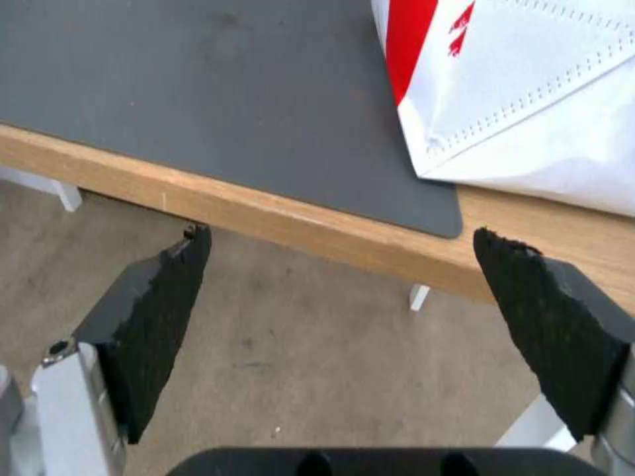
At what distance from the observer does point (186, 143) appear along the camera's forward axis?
226 millimetres

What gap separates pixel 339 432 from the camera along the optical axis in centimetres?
87.4

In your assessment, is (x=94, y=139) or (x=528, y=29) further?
(x=94, y=139)

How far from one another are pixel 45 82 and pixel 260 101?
167 millimetres

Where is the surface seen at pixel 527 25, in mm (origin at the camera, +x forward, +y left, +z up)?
(172, -110, 87)

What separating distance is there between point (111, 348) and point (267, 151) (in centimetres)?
17.5

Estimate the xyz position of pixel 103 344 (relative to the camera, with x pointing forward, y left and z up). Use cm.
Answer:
(7.0, 4.8, -1.7)

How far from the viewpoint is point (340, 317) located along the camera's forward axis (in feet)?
3.510

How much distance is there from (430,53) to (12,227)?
1370mm

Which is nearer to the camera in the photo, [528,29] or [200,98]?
[528,29]

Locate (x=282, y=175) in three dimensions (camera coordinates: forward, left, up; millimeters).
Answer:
(219, 26, 33)

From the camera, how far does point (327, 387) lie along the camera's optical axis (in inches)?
36.82

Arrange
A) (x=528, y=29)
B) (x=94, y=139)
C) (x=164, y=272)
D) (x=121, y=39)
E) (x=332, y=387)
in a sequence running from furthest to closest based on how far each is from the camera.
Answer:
(x=332, y=387) > (x=121, y=39) > (x=94, y=139) > (x=528, y=29) > (x=164, y=272)

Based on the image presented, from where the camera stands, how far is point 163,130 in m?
0.232

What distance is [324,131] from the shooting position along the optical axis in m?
0.252

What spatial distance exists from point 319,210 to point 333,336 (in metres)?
0.858

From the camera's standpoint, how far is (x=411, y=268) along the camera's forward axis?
202 mm

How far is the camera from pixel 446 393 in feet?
3.231

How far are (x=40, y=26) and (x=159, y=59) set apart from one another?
12.6cm

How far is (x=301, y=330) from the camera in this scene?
1020mm

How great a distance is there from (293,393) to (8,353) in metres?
0.751

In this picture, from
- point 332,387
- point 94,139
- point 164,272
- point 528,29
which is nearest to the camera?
point 164,272
